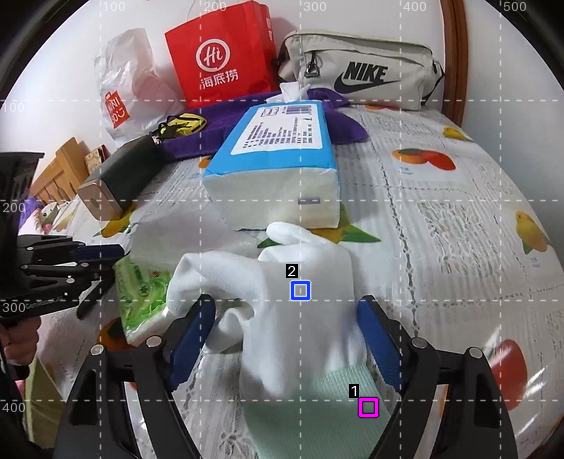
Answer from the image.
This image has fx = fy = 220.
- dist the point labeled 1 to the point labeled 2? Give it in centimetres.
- 7.1 centimetres
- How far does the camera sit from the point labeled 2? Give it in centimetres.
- 10.5 centimetres
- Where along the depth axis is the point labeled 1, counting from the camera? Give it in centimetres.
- 7.6 centimetres
